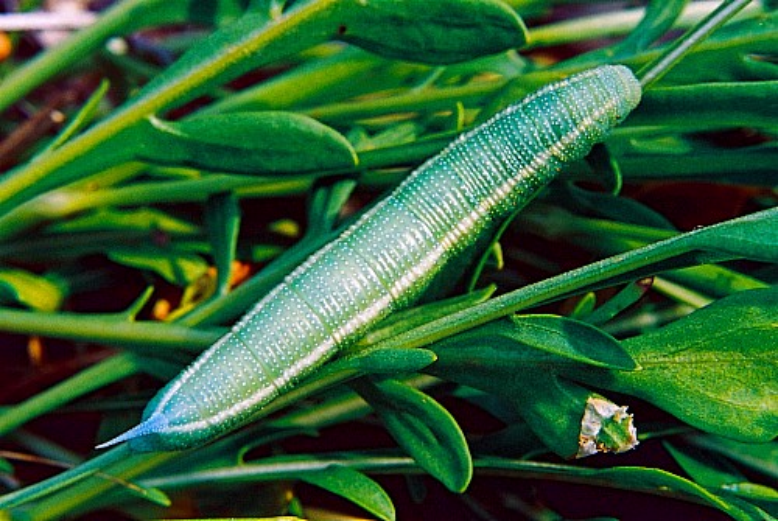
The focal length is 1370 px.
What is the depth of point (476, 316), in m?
0.096
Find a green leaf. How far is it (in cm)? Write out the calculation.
Location: (245, 143)
Edges: (131, 132), (352, 148)
Size in the image = √((352 − 131)² + (148 − 132)²) = 222 px
True size ≈ 1.8 cm
Distance from the camera = focal length × true size ÷ size in the image = 1370 × 1.8 ÷ 222 = 11.1 cm
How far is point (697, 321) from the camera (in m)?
0.097
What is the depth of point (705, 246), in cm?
9.3
